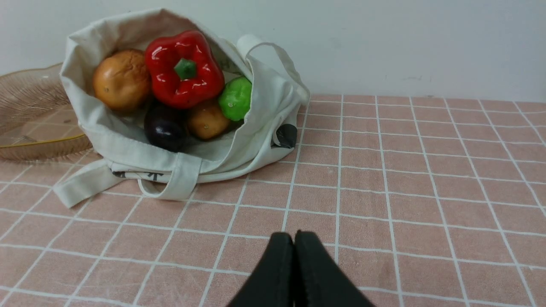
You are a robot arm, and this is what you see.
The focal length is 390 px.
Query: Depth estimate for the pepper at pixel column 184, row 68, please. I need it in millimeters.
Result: Roughly 400mm.
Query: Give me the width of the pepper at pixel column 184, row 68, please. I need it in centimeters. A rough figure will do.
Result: Looks like 7cm.
